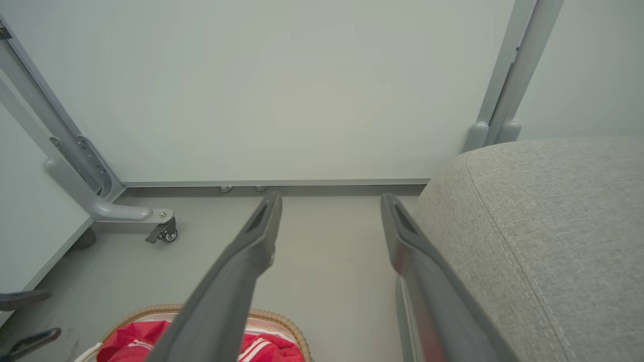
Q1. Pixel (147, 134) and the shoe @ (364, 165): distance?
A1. no shoe in this image

Q2. So how far away from us is the seat @ (553, 227) in this picture?
A2. 18.5 cm

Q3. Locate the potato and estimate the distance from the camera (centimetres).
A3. not visible

